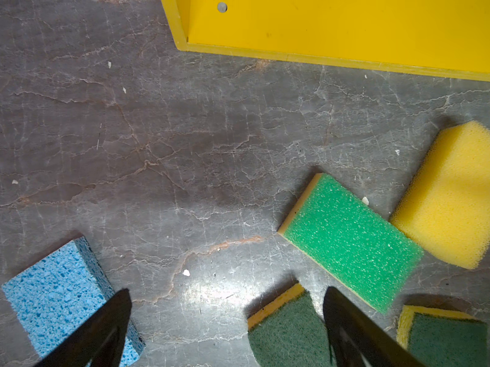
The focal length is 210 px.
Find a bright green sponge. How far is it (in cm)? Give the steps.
Pixel: (332, 226)
Edge pixels: (298, 200), (404, 283)
Apparent size = √((404 - 298)² + (283 - 200)²) = 135 px
Real size ≈ 11.8 cm
Distance = focal length × real size / apparent size = 210 × 11.8 / 135 = 18.4 cm
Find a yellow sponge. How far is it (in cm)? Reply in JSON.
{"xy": [465, 186], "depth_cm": 18.6}
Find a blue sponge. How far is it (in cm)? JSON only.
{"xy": [58, 292], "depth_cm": 18.7}
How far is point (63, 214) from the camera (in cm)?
20.4
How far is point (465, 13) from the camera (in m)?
0.205
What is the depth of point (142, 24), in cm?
21.1
